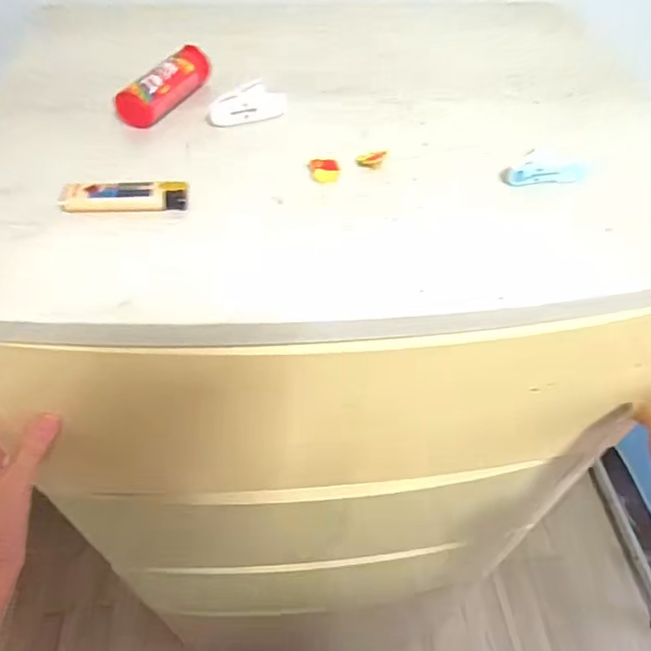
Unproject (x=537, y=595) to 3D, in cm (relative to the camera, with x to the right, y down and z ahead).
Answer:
(55.3, 70.5, 137.0)

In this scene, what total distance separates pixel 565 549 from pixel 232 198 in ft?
4.731

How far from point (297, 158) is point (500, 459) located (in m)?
0.353

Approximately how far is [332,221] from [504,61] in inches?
11.80

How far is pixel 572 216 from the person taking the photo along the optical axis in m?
0.371

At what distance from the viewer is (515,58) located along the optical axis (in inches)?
20.86

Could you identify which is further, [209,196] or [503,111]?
[503,111]

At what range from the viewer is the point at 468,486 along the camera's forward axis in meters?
1.053

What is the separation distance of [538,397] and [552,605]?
1143mm

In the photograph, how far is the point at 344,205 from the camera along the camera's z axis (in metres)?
0.378

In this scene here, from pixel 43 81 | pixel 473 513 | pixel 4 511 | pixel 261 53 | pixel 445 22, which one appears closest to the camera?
pixel 4 511

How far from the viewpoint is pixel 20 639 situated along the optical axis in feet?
4.163

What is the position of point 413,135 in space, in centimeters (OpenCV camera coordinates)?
(7.1, -15.4, 42.7)

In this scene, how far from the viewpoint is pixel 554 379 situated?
1.601 ft

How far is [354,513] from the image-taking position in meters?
1.122

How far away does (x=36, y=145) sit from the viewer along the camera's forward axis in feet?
1.263

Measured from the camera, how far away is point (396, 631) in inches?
52.44

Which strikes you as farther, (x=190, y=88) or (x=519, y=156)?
(x=190, y=88)

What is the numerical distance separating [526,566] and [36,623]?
1.261 meters

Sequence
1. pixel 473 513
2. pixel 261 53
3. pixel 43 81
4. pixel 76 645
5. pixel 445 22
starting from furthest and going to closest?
pixel 76 645, pixel 473 513, pixel 445 22, pixel 261 53, pixel 43 81

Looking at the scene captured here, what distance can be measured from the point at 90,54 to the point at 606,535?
157.7 centimetres

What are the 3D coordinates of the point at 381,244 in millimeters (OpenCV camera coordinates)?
(40, -57, 369)

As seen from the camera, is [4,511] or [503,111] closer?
[4,511]
